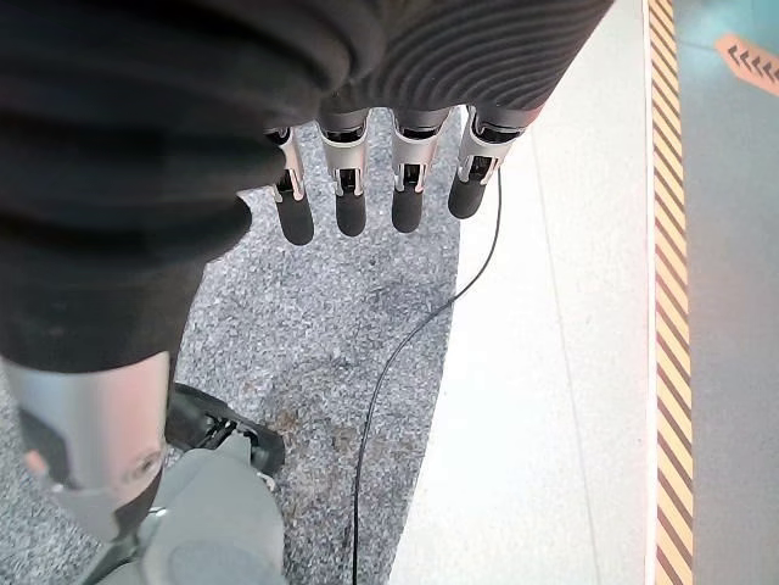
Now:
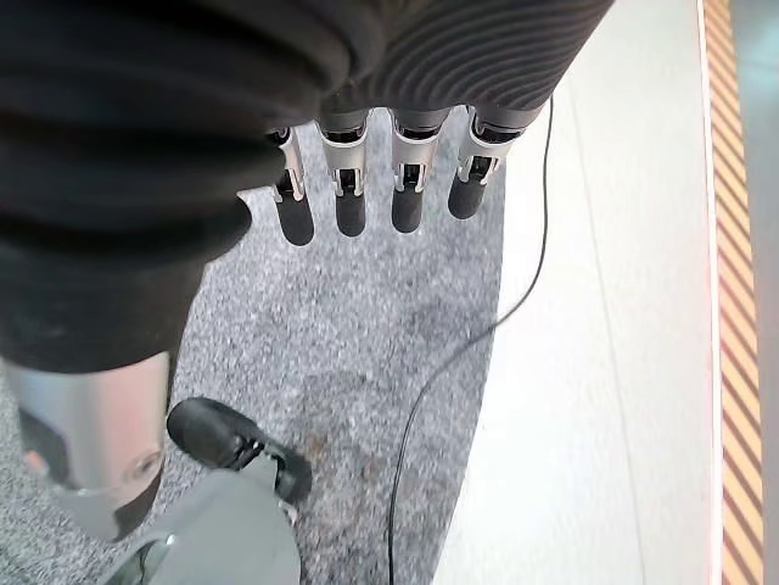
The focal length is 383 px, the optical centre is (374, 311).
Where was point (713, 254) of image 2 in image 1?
[650, 224]
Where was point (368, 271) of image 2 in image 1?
[331, 251]
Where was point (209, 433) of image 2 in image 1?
[179, 416]
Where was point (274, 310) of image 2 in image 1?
[238, 293]
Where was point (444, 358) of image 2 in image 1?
[408, 332]
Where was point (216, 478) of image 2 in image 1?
[192, 457]
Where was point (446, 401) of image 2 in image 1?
[410, 371]
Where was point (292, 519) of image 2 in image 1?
[271, 487]
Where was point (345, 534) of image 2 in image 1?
[319, 499]
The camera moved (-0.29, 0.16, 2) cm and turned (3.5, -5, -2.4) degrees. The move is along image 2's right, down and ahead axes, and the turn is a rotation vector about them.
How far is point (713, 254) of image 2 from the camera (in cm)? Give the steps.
In image 1: (650, 224)
Lens distortion: small
With the camera's turn undone = (650, 224) rotated by (-3.5, 5, 2.4) degrees = (704, 256)
Disparity in x = 704 − 713 = -9 px, too small to triangulate
Depth by eye ≈ 74.3 cm
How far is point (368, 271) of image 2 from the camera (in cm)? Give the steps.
In image 1: (331, 251)
Lens distortion: small
With the camera's turn undone = (331, 251) rotated by (-3.5, 5, 2.4) degrees = (367, 274)
Disparity in y = 274 − 271 = 3 px, too small to triangulate
Depth by eye ≈ 60.0 cm
